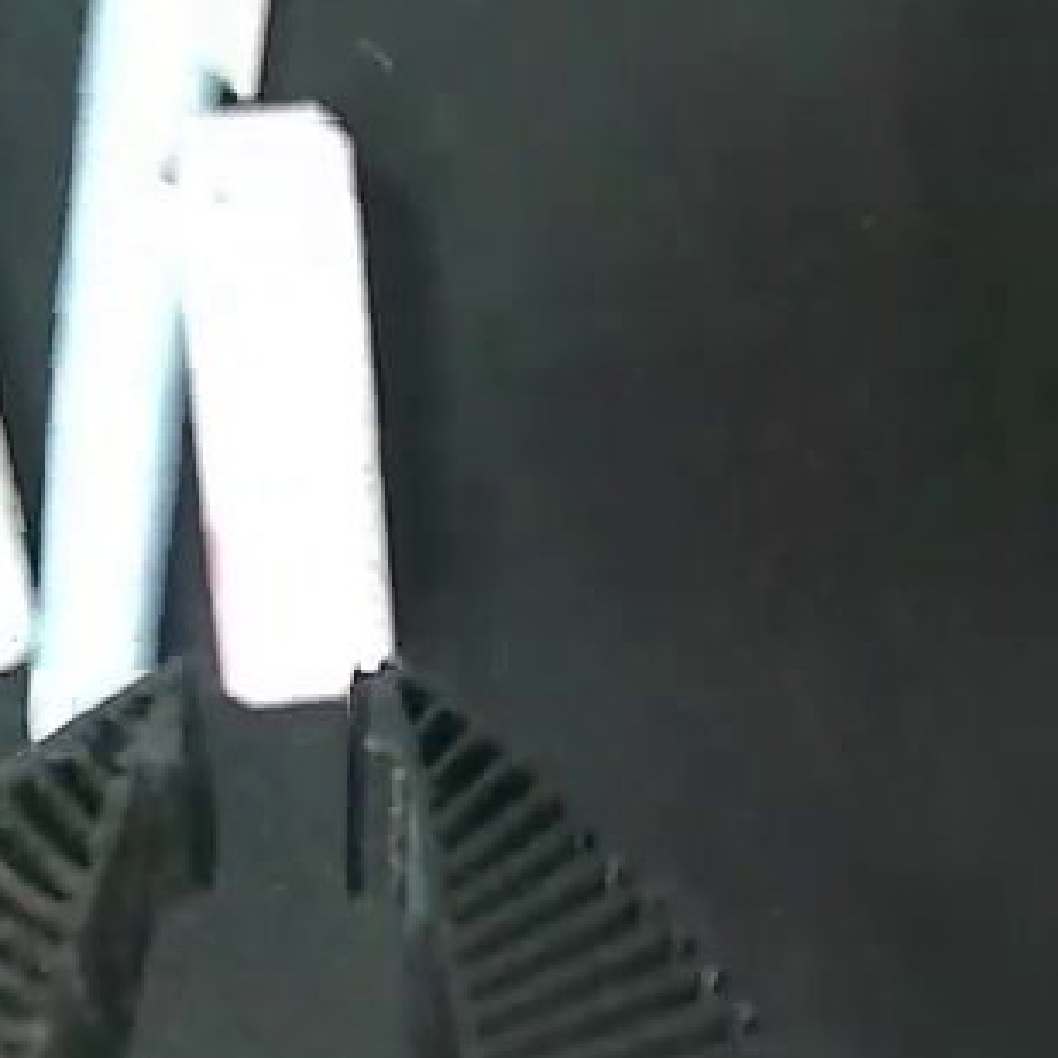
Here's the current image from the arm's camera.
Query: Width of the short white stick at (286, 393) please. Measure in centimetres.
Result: about 1.8 cm
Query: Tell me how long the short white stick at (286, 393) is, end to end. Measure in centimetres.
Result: about 6.0 cm
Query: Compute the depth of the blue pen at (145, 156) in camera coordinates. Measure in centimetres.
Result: about 16.3 cm
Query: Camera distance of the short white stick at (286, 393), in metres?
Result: about 0.155 m
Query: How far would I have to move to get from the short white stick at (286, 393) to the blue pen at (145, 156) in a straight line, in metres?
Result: about 0.031 m
